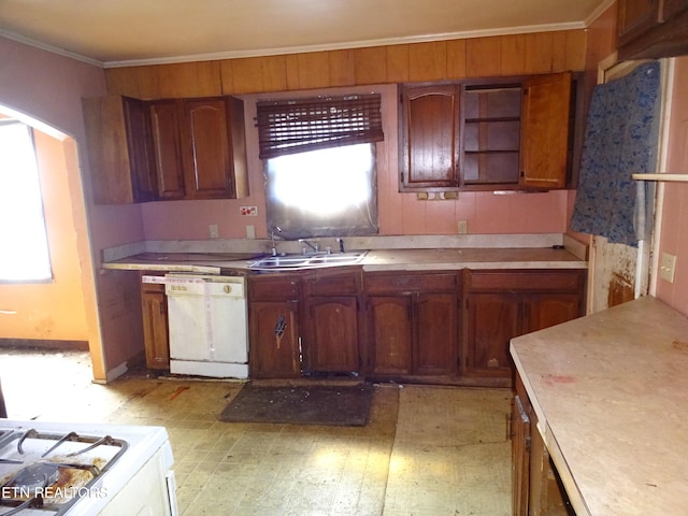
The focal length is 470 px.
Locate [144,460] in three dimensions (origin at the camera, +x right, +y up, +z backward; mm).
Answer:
(-464, -471, -1087)

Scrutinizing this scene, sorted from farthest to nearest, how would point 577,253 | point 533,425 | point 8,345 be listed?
point 8,345 > point 577,253 > point 533,425

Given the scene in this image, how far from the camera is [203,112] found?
140 inches

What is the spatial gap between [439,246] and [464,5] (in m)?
1.71

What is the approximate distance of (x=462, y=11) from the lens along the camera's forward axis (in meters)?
2.81

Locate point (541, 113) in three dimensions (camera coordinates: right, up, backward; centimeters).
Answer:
(129, 95, -306)

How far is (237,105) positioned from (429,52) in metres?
1.51

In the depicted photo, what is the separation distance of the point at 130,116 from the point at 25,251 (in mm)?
1805

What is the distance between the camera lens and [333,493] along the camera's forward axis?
228 centimetres

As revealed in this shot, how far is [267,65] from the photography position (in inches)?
141

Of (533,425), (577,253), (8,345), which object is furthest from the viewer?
(8,345)

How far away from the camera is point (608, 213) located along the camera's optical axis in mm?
2428

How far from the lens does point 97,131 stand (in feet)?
11.4

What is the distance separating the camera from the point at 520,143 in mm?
3219

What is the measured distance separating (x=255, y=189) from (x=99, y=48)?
1480 millimetres

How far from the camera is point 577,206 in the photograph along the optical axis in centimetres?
282

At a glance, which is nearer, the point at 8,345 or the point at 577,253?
the point at 577,253

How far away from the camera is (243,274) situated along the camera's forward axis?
3.35 meters

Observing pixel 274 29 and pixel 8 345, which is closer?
pixel 274 29

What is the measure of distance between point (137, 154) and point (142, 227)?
832mm

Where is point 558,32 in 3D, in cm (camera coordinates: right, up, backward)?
(146, 153, -318)

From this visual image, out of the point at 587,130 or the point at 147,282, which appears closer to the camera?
the point at 587,130

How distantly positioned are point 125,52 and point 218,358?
2.37 metres
